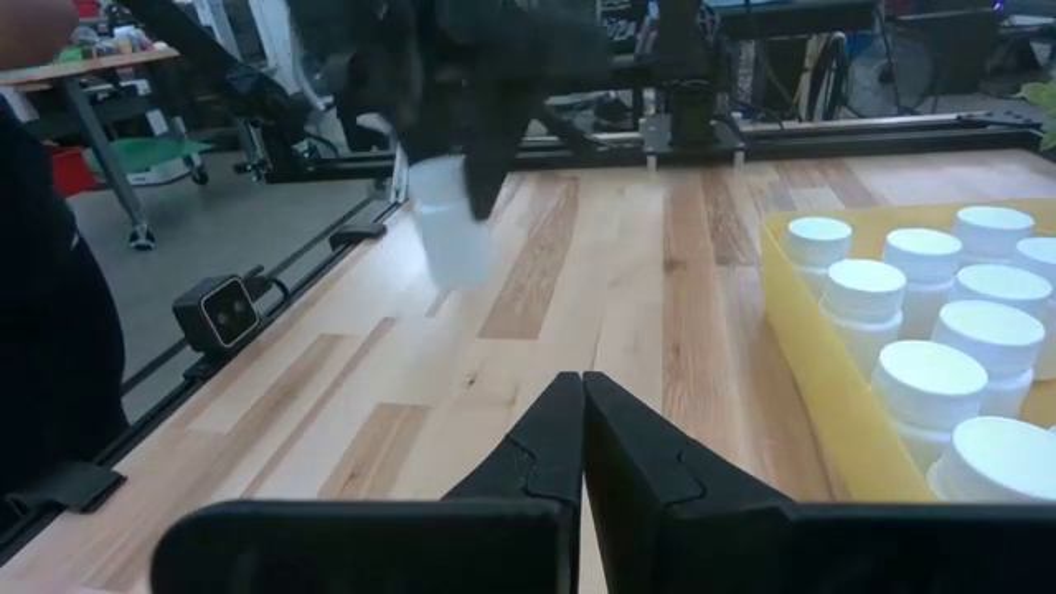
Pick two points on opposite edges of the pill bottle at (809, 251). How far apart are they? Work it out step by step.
Physical size ~ 4.1 cm
Edges: (797, 272), (831, 217)
Apparent size = sqrt((831 - 797)**2 + (272 - 217)**2) = 65 px
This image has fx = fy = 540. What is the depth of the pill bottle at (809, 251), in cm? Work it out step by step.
Depth = focal length * physical size / apparent size = 540 * 4.1 / 65 = 34.1 cm
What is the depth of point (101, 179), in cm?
301.3
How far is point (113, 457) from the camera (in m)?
0.324
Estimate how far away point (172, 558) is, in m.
0.036
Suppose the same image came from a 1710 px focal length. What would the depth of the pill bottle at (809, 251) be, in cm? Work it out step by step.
Depth = focal length * physical size / apparent size = 1710 * 4.1 / 65 = 107.9 cm
